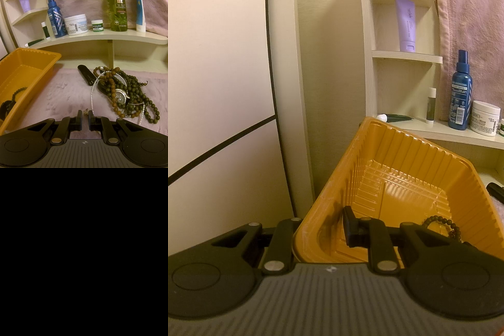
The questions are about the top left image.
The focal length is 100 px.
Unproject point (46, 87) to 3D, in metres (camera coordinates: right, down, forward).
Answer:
(-0.104, 0.008, 0.254)

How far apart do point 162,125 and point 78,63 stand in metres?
0.30

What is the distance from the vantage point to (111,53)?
0.776ft

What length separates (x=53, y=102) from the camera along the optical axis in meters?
0.21

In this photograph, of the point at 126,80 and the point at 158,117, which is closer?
the point at 158,117

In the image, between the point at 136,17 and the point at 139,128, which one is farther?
the point at 136,17

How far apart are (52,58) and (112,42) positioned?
0.18 metres

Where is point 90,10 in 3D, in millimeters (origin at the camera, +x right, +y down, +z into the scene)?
(18, -224, 231)

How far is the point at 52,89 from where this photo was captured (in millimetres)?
241

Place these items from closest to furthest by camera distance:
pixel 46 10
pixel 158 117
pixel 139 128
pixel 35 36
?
1. pixel 139 128
2. pixel 158 117
3. pixel 46 10
4. pixel 35 36

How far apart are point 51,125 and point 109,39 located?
22.0cm

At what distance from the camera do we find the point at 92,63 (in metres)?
0.31

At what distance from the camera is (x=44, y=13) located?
11.00 inches

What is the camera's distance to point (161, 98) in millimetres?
154

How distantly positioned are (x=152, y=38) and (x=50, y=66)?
10.17 inches

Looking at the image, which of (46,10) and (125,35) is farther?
(46,10)

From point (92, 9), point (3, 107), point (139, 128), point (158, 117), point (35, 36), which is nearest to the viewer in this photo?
point (139, 128)

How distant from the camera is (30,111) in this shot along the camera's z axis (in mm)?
197

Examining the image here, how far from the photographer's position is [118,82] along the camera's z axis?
0.20 m

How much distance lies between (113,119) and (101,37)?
0.18 meters

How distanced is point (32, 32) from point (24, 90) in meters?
0.28

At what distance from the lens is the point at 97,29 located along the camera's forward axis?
235 millimetres

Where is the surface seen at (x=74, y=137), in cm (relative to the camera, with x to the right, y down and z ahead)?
(-1.6, 8.6, 14.0)
